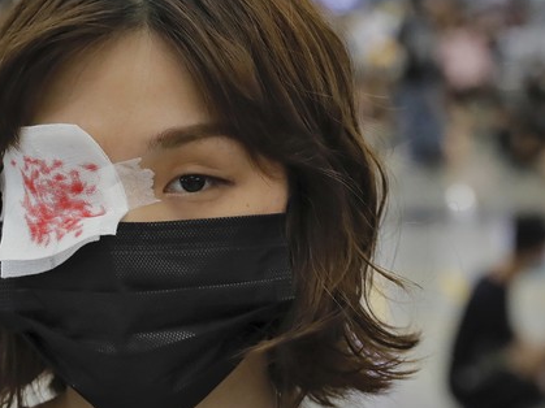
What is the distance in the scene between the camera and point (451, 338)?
6.68 meters

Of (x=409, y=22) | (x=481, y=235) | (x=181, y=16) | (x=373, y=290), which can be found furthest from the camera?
(x=409, y=22)

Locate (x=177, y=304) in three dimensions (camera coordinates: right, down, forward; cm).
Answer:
(-10, 10, 123)

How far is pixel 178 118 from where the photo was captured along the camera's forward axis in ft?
3.92

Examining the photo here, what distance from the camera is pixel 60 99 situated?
4.08 ft

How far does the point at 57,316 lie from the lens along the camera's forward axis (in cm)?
125

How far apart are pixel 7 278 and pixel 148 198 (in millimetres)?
187

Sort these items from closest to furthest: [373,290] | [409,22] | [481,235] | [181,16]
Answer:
[181,16]
[373,290]
[481,235]
[409,22]

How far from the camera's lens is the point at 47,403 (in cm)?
140

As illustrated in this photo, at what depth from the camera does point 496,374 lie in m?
5.83

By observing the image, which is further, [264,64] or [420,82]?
[420,82]

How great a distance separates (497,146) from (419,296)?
1376cm

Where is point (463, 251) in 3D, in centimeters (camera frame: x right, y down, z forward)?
(142, 35, 931)

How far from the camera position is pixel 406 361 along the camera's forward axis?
145cm

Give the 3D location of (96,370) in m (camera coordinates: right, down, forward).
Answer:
(-0.18, 0.17, 1.23)

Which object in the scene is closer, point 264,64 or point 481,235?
point 264,64

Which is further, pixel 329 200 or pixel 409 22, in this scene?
pixel 409 22

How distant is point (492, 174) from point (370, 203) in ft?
39.7

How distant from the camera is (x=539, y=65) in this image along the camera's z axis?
17972 millimetres

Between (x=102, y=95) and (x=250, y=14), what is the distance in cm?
17

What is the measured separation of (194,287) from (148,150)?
0.15 m

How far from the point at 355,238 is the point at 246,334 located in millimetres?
166

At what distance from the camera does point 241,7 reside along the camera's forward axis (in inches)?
47.8
